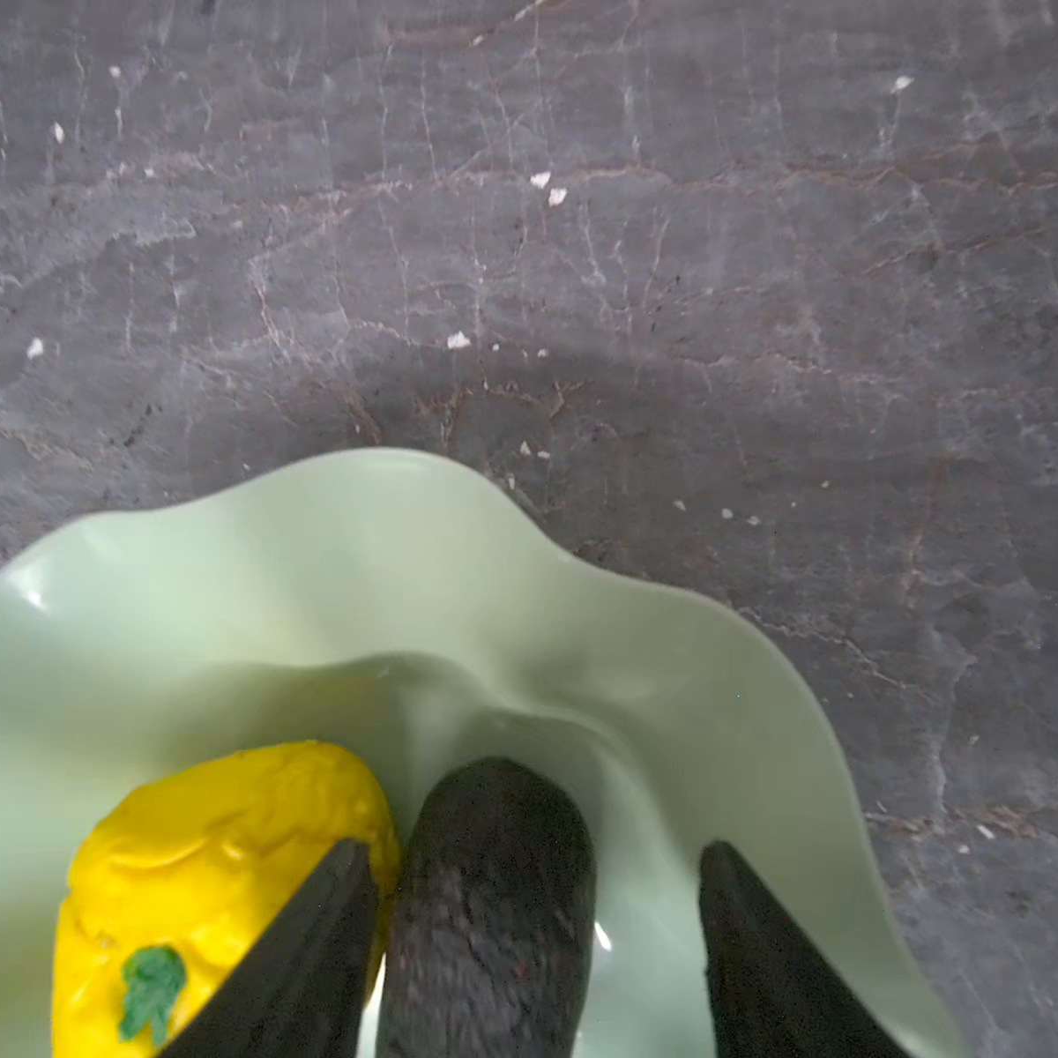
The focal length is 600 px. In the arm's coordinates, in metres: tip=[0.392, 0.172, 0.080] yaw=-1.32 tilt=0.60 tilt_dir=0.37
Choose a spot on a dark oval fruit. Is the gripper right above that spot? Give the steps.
Dark oval fruit: pixel (487, 957)
Spot straight below the gripper: (551, 812)
Error right in the picture: about -0.011 m
Error up in the picture: about -0.018 m
Picture right, in the arm's axes = (cos(yaw), sin(yaw)) = (cos(-1.32), sin(-1.32)) = (0.248, -0.969)
Picture up, in the arm's axes = (-sin(yaw), cos(yaw)) = (0.969, 0.248)
Move = error right * picture right + error up * picture up = -0.011 * (0.248, -0.969) + (-0.018) * (0.969, 0.248) = (-0.020, 0.006) m
New position = tip + move = (0.392, 0.172) + (-0.020, 0.006) = (0.372, 0.178) m
Distance to move = sqrt((-0.020)^2 + 0.006^2) = 0.021 m
Lined up (within 0.02 m)? 0.021 >= 0.02, so no
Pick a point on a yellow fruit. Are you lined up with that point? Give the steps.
Yellow fruit: pixel (204, 850)
Spot straight below the gripper: (551, 812)
Error right in the picture: about -0.063 m
Error up in the picture: about -0.003 m
Picture right, in the arm's axes = (cos(yaw), sin(yaw)) = (cos(-1.32), sin(-1.32)) = (0.248, -0.969)
Picture up, in the arm's axes = (-sin(yaw), cos(yaw)) = (0.969, 0.248)
Move = error right * picture right + error up * picture up = -0.063 * (0.248, -0.969) + (-0.003) * (0.969, 0.248) = (-0.019, 0.060) m
New position = tip + move = (0.392, 0.172) + (-0.019, 0.060) = (0.373, 0.232) m
Distance to move = sqrt((-0.019)^2 + 0.060^2) = 0.063 m
Lined up (within 0.02 m)? 0.063 >= 0.02, so no
